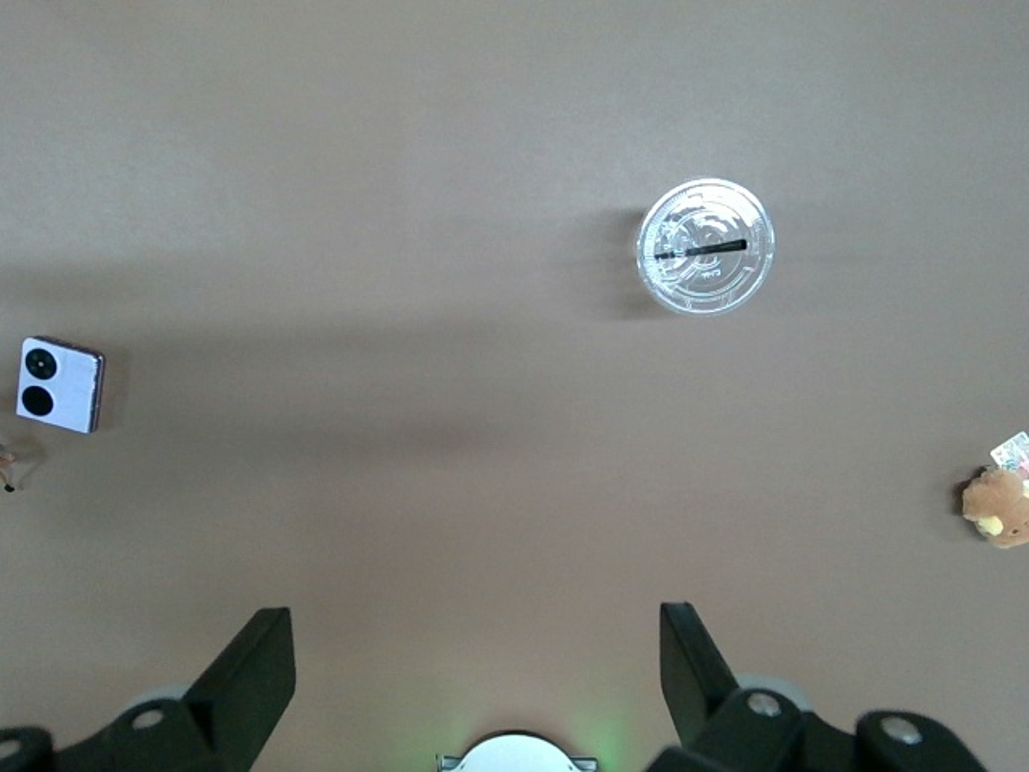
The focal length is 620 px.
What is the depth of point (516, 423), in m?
0.631
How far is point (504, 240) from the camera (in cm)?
58.8
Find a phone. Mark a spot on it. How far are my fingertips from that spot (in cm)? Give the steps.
Where the fingertips would meet: at (477, 615), depth ≈ 16.4 cm
Phone: at (58, 386), depth ≈ 62.2 cm
Ahead = object depth − fingertip depth = 62.2 − 16.4 = 45.8 cm
Right of the fingertips ≈ -45.4 cm
Down from the fingertips ≈ -6.1 cm
Distance = √(ahead² + right² + down²) = √(45.8² + (-45.4)² + (-6.1)²) = 64.8 cm
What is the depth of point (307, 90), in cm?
56.4
